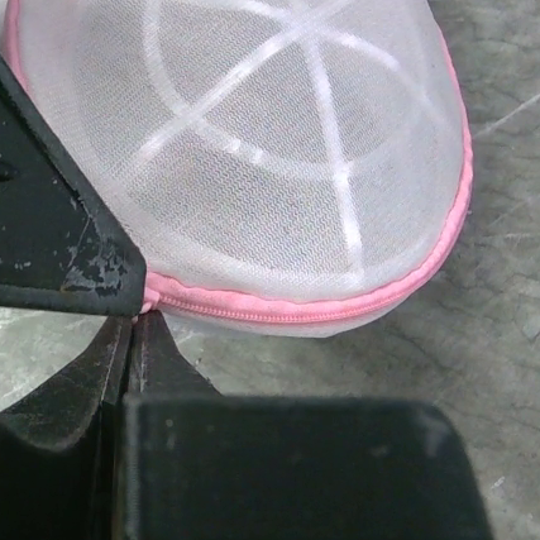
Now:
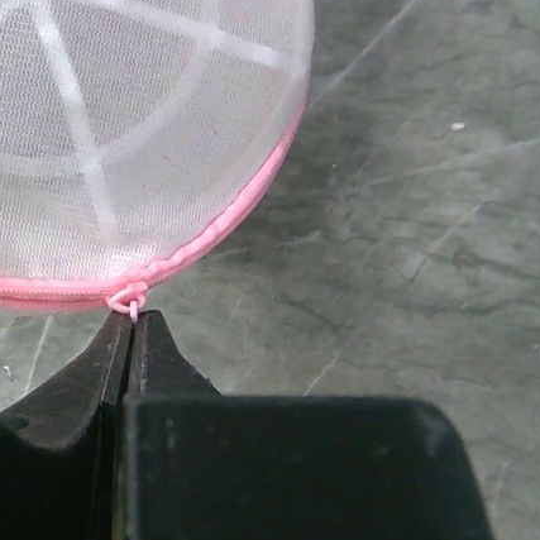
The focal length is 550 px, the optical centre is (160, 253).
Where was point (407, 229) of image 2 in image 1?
[536, 288]
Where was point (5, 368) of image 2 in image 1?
hidden
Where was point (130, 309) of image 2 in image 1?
moved
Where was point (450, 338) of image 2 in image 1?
out of view
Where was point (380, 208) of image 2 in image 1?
[511, 262]
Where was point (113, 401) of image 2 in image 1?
on the gripper
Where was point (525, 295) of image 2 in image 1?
out of view
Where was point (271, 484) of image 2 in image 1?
on the gripper
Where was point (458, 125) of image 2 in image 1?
out of view
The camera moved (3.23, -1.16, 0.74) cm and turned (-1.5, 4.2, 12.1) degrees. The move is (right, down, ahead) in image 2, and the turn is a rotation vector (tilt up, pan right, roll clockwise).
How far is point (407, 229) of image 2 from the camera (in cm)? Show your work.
Same point in image 1: (536, 288)
Lens distortion: small
With the camera's turn undone = (536, 288) rotated by (1.5, -4.2, -12.1) degrees = (478, 201)
Shift in x = 478 - 407 = 71 px
Pixels from centre = 478 - 160 = 318 px
Depth = (focal length * move right - pixels from centre * move ahead) / shift = (550 * 3.23 - 318 * 0.74) / 71 = (1776.5 - 235.32) / 71 = 1541.18 / 71 = 21.7 cm
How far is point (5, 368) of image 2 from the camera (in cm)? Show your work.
Same point in image 1: hidden, so can't triangulate
Depth ~ 24.8 cm
